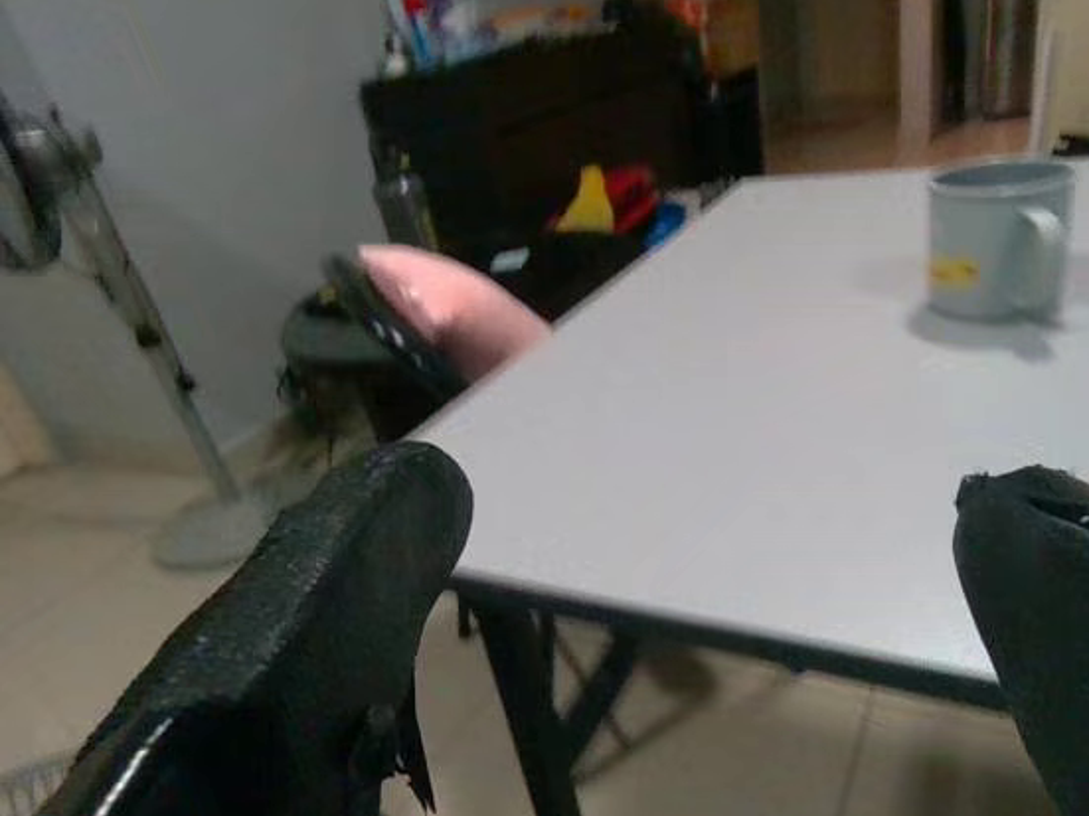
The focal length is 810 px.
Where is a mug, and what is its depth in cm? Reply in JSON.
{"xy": [999, 212], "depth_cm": 44.5}
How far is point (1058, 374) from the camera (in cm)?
42.0
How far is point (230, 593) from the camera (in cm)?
6.6
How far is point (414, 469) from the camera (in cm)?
8.8
